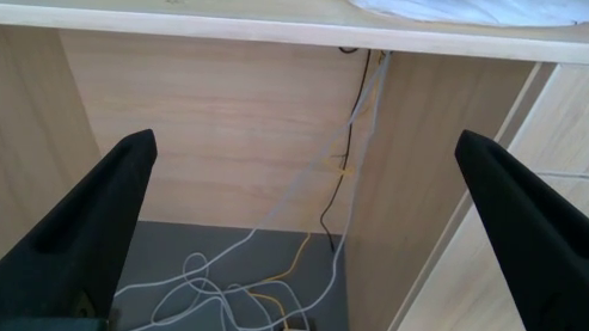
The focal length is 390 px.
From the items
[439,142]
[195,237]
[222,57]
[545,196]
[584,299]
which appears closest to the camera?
[584,299]

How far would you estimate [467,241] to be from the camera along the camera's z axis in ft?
1.668

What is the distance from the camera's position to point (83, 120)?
970mm

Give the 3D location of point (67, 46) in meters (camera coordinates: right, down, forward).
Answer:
(-0.508, -0.268, 0.861)

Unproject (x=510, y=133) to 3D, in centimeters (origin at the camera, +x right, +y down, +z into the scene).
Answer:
(21.7, -3.3, 40.2)

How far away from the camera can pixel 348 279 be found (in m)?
1.148

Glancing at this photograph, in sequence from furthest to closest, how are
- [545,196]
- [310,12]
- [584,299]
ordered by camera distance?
[310,12] > [545,196] > [584,299]

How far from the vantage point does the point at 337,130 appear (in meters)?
0.990

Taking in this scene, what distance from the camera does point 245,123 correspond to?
996mm

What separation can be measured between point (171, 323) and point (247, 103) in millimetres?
641

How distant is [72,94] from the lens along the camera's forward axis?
913 mm

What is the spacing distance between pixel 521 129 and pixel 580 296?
354 millimetres

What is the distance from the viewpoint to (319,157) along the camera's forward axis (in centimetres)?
105.2

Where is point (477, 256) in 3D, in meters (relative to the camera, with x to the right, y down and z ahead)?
(0.240, 0.119, 0.527)

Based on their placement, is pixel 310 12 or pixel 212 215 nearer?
pixel 310 12

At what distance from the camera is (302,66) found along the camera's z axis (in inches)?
34.56

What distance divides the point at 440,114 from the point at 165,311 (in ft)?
3.012

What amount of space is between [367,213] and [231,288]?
466 millimetres

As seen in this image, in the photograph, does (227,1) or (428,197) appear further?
(428,197)

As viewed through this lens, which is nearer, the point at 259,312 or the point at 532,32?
the point at 532,32

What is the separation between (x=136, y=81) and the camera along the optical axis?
3.018 feet

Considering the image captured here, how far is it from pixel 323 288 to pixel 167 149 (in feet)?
1.942

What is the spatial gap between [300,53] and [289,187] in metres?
0.420
